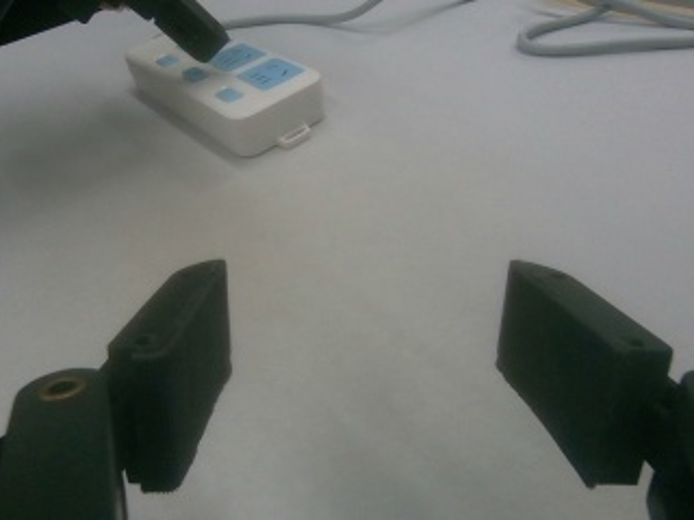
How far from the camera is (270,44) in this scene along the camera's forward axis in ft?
1.278

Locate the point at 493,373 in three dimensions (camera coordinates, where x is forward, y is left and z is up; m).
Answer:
(0.184, -0.056, -0.044)

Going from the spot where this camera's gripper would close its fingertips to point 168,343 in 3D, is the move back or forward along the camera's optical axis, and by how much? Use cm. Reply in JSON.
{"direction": "back", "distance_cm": 4.4}

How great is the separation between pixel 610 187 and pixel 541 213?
0.043m

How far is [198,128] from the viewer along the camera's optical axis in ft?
1.016

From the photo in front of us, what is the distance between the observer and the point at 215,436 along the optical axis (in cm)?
17.3

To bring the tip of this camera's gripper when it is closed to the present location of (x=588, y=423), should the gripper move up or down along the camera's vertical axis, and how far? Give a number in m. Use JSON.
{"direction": "down", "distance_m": 0.020}

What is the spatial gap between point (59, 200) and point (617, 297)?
0.297m

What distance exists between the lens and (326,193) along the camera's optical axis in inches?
10.04

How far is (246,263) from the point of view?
22.8 cm

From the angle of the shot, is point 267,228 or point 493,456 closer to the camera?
point 493,456

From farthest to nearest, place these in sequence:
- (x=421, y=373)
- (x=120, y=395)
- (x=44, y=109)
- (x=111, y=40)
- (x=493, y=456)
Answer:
(x=111, y=40)
(x=44, y=109)
(x=421, y=373)
(x=493, y=456)
(x=120, y=395)

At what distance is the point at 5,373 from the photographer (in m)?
0.196

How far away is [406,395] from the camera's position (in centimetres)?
18.0

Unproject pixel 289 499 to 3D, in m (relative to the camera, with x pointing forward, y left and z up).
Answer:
(0.157, 0.019, -0.081)

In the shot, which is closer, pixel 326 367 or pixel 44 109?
pixel 326 367

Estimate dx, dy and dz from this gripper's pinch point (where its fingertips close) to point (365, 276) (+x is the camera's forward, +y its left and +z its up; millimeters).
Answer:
(106, -5, -1)

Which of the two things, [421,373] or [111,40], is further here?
[111,40]

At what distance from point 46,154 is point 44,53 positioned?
181 millimetres

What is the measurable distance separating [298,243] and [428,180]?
0.080 m

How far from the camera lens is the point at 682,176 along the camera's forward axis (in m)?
0.251

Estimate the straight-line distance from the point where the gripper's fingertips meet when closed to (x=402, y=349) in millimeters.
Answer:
88

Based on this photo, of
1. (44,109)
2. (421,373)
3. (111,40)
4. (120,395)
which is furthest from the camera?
(111,40)

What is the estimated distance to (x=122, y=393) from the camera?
67 mm

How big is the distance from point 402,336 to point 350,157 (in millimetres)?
123

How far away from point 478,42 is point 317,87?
0.155 m

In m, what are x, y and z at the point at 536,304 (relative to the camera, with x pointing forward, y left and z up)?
(0.089, -0.035, -0.008)
